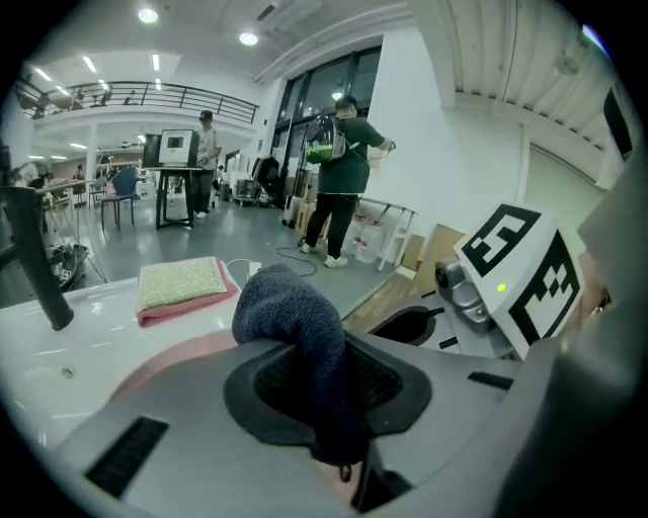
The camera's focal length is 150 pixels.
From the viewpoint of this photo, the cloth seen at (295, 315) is 0.1 m away.
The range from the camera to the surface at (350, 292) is 1.2 m.
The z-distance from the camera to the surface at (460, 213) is 1.5 m.
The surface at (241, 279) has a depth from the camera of 1.0 m.
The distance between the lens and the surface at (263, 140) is 3.8 m.
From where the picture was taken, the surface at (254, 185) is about 3.9 m away.
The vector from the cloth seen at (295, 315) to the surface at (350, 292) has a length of 1.2 m.
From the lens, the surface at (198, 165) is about 1.6 m away.
